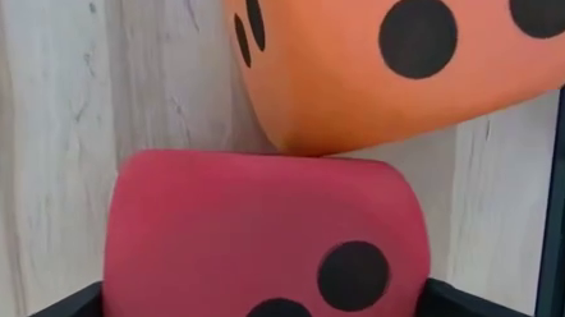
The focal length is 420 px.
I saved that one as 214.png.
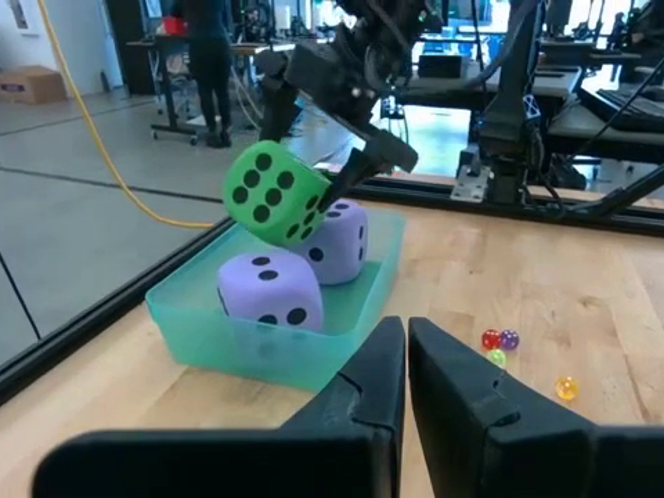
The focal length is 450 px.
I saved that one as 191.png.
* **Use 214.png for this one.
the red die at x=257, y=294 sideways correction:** 0.002 m left.
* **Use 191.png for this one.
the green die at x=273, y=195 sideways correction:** 0.092 m left.
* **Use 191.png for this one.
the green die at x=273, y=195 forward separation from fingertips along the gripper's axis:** 0.304 m.
